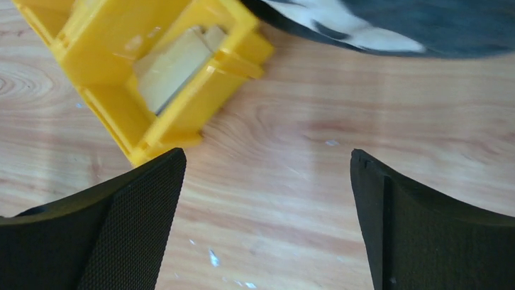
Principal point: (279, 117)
### How is the pale card positioned relative to the gripper's fingertips? Answer with x, y, z in inches, where the camera axes are x right, y down, z forward.
(-4.0, -2.7, 5.8)

